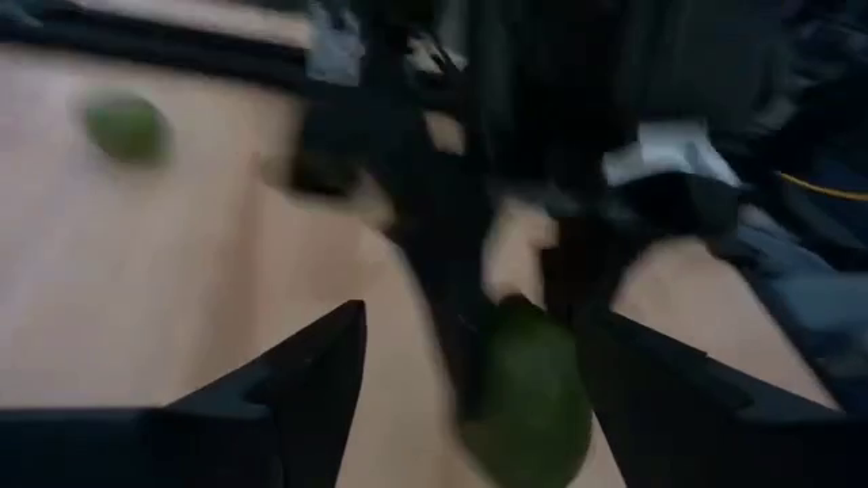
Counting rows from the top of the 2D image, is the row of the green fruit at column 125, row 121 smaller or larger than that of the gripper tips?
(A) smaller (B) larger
(A) smaller

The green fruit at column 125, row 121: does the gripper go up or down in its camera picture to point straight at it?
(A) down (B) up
(B) up

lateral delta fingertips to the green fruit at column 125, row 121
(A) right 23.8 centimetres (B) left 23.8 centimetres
(B) left 23.8 centimetres

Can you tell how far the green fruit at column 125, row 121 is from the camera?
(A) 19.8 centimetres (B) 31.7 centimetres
(B) 31.7 centimetres

